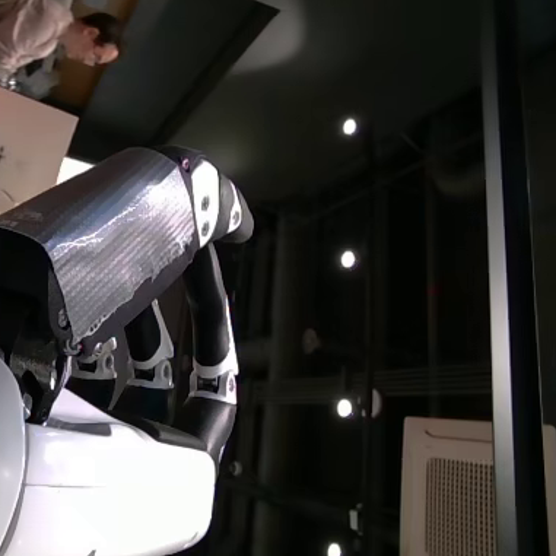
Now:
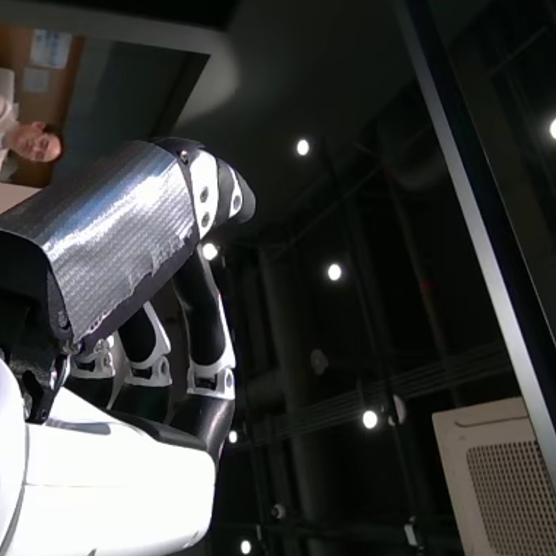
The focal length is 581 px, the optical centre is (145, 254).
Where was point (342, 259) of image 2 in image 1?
[358, 248]
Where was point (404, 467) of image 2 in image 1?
[365, 458]
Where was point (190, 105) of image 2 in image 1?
[247, 57]
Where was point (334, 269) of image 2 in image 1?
[348, 256]
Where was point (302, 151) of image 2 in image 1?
[348, 130]
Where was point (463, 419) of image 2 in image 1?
[433, 429]
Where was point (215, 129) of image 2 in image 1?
[267, 85]
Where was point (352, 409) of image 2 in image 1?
[330, 392]
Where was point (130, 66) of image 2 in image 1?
[195, 3]
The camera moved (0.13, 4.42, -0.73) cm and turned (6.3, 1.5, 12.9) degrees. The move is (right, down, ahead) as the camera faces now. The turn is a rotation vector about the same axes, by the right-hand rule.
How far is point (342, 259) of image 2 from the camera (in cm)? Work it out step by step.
Match in image 1: (358, 248)
Lens distortion: small
With the camera's turn undone = (358, 248) rotated by (-6.3, -1.5, -12.9) degrees = (342, 266)
Parallax in y = 266 - 259 = 7 px, too small to triangulate
Depth by eye ≈ 458.0 cm
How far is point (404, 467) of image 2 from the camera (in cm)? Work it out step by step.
Match in image 1: (365, 458)
Lens distortion: small
With the camera's turn undone = (365, 458) rotated by (-6.3, -1.5, -12.9) degrees = (405, 474)
Parallax in y = 474 - 467 = 7 px, too small to triangulate
Depth by eye ≈ 380.3 cm
